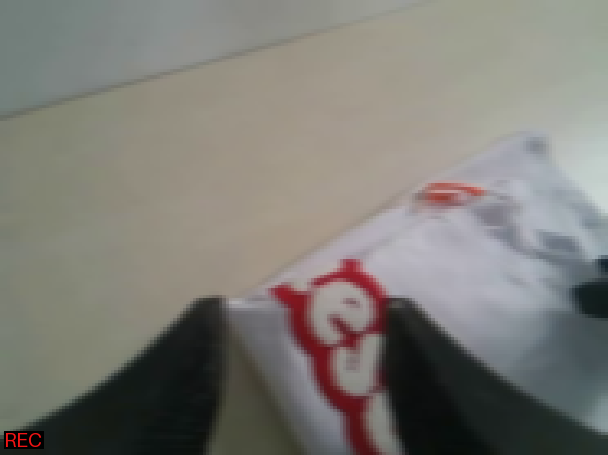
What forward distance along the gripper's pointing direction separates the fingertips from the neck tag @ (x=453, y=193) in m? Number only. 0.288
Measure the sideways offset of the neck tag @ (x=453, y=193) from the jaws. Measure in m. right by 0.131
